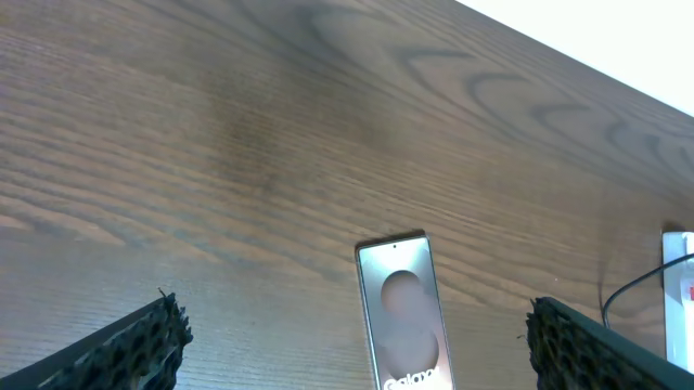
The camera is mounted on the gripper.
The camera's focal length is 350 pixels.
The spot at pixel <643, 304> has a depth from the camera of 46.3 centimeters.
The distance separating the spot at pixel <581, 276> and the spot at pixel <12, 249> is roughly 55.7 centimeters.
In camera coordinates, the spot at pixel <87, 307> has a depth of 25.4 centimeters.
Of the pair the spot at pixel <483, 152> and the spot at pixel <12, 249>, the one farther out is the spot at pixel <483, 152>.
The camera is separated from the spot at pixel <381, 60> by 37.2 centimeters.
